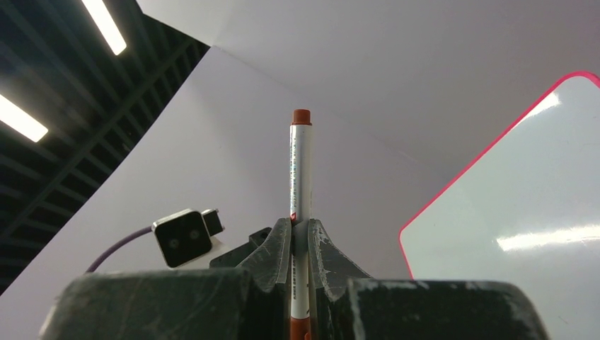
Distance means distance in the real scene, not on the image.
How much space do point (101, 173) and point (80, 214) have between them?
10.360ft

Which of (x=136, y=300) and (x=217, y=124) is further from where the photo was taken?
(x=217, y=124)

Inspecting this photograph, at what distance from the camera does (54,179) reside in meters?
2.969

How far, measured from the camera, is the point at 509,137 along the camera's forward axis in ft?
1.366

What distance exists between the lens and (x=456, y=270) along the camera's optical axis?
0.495 m

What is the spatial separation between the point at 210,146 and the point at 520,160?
2.524 feet

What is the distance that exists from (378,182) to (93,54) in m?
3.081

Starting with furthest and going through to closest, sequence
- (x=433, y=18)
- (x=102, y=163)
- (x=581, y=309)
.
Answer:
1. (x=102, y=163)
2. (x=433, y=18)
3. (x=581, y=309)

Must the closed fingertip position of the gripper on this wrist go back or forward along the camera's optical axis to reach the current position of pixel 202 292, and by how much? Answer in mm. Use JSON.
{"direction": "back", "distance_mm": 115}

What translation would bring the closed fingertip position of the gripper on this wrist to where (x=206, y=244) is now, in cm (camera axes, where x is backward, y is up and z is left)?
(-13.2, -3.8, 8.8)

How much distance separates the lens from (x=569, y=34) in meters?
0.472

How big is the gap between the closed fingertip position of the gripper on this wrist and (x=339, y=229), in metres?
0.767

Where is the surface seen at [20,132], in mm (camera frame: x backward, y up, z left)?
(-2445, 334, 2302)

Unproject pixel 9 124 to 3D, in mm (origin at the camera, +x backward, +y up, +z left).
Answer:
(-2266, 372, 2210)

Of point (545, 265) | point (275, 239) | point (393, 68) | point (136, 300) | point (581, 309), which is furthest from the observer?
point (393, 68)

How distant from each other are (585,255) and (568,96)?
0.584 ft

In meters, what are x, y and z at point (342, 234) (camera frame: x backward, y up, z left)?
(-0.893, -0.173, -0.105)

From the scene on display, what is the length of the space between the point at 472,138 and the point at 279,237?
80.5 centimetres

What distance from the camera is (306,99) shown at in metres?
1.007

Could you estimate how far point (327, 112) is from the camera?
1003 mm

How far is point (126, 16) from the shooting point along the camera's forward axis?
2929 mm

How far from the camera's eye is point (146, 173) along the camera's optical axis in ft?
2.855

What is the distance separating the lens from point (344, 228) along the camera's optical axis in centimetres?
90.0

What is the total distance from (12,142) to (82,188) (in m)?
0.914

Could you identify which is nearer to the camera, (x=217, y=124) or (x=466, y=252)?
(x=466, y=252)

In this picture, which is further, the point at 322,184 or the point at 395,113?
the point at 322,184

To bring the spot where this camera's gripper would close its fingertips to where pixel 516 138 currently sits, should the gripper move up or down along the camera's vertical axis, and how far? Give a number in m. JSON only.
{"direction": "up", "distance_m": 0.074}
